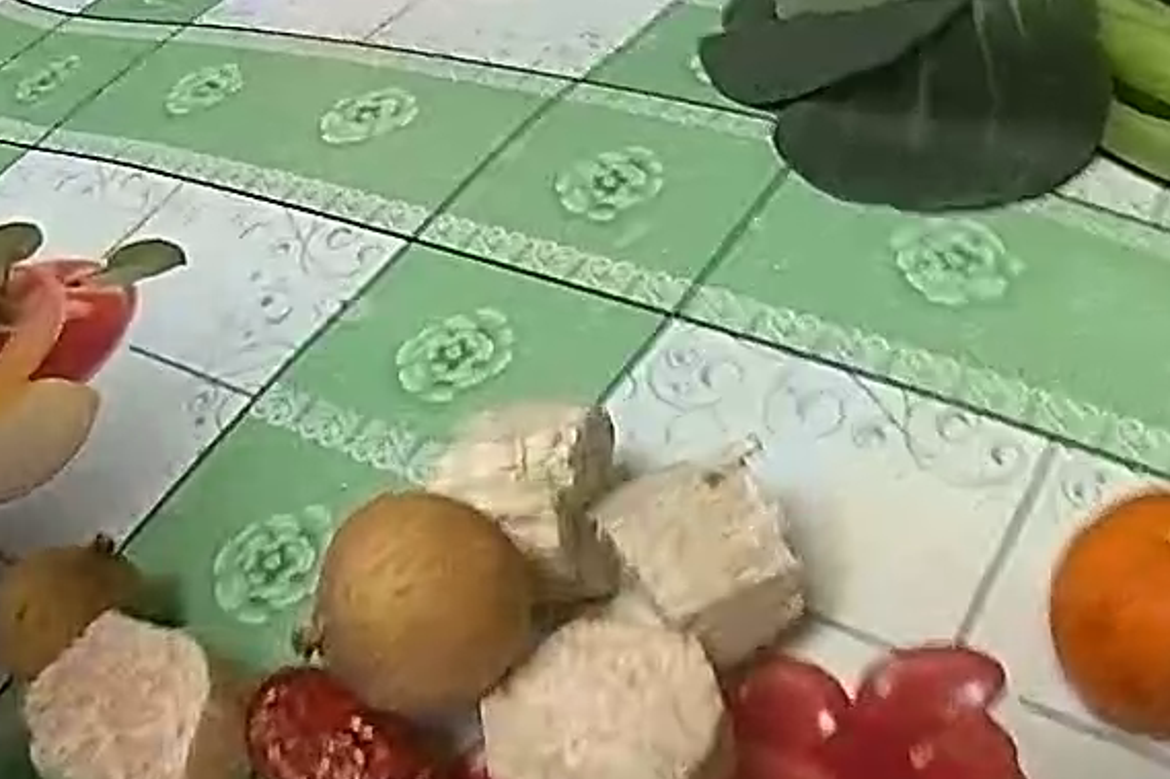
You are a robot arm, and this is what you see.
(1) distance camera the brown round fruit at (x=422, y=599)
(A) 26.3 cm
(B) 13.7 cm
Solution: (B) 13.7 cm
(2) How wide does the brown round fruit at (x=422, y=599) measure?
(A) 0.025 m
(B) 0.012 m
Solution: (A) 0.025 m
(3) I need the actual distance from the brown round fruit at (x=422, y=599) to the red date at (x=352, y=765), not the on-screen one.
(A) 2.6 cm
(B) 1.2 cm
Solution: (A) 2.6 cm
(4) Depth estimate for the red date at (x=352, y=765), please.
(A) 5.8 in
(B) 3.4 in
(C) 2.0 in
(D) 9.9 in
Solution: (A) 5.8 in
